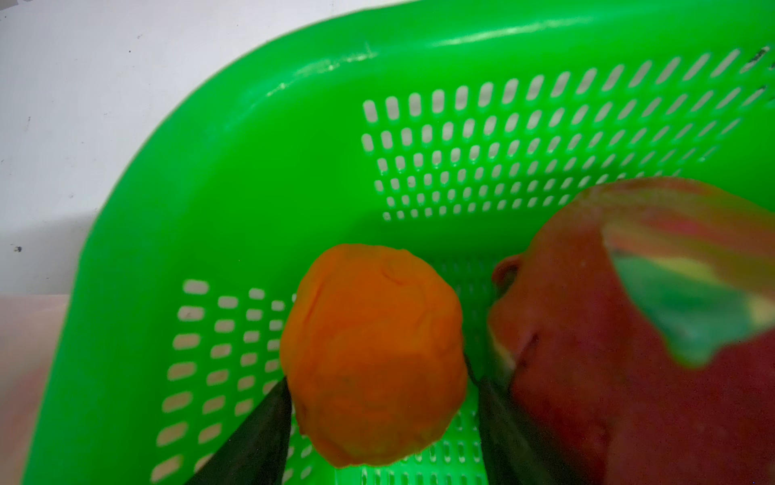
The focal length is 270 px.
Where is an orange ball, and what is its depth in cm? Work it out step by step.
Location: (373, 336)
Endpoints: (281, 362), (463, 346)
Size in pixels = sqrt((463 - 281)**2 + (362 - 346)**2) = 183 px
True size ~ 5.9 cm
Depth = focal length * true size / size in pixels = 270 * 5.9 / 183 = 8.7 cm
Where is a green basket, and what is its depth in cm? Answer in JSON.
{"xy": [201, 201], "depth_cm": 8.0}
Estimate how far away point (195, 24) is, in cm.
23.8
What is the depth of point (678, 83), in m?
0.083
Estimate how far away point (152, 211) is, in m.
0.074
